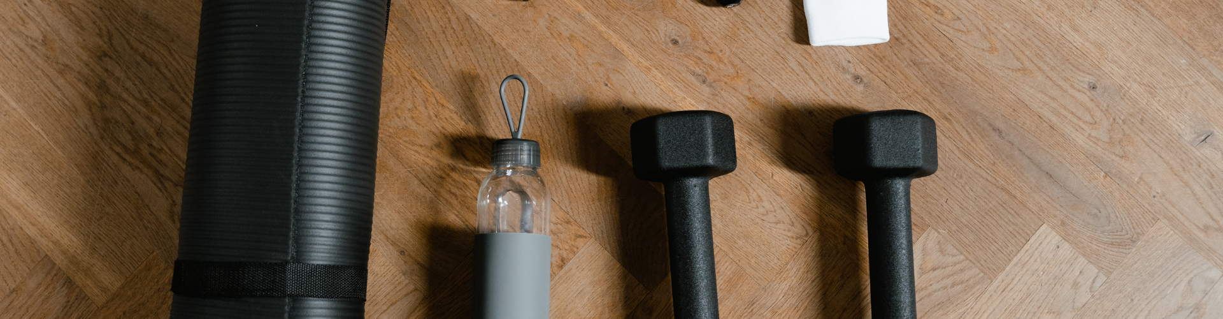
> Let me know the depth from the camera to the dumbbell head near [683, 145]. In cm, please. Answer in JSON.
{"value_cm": 71.4}
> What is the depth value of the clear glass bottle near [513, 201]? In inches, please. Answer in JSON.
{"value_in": 30.5}
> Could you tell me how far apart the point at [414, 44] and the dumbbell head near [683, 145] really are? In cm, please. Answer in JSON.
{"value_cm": 28.1}
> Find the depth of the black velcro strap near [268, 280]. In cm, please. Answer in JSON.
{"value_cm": 63.2}
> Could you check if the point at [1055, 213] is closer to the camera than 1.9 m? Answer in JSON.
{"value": true}
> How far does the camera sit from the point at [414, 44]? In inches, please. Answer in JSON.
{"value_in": 31.2}
